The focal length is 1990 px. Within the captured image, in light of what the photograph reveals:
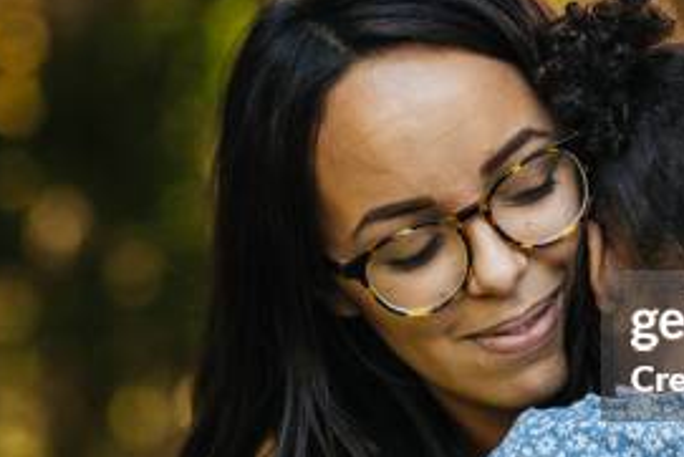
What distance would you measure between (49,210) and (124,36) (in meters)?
1.02

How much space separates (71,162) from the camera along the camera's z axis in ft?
29.4

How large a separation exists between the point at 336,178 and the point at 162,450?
8832 millimetres

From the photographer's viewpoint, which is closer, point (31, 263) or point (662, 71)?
point (662, 71)

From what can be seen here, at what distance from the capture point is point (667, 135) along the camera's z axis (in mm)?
1996

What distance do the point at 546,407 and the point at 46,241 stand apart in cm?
771

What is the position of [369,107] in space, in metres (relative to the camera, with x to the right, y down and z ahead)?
(0.03, -0.13, 2.11)

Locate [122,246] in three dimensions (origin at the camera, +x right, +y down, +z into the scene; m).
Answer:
(-1.01, 0.08, 9.27)

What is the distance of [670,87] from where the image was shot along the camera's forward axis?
2.03 m

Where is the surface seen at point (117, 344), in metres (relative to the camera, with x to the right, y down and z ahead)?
(-1.09, 0.56, 9.72)

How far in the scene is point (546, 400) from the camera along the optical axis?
6.96 feet

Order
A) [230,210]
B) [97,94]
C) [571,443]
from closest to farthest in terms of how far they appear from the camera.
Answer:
[571,443] < [230,210] < [97,94]

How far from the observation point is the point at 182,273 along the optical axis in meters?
9.04

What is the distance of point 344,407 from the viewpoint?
2317 mm

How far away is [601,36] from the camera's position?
2039mm

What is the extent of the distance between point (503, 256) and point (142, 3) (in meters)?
7.66

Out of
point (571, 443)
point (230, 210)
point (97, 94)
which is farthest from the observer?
point (97, 94)

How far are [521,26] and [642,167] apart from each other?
25 centimetres

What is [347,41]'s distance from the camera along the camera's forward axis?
2.19m

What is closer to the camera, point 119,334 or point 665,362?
point 665,362

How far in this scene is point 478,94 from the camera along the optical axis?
2.08 metres

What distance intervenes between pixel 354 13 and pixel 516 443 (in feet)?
1.74

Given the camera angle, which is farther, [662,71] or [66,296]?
[66,296]
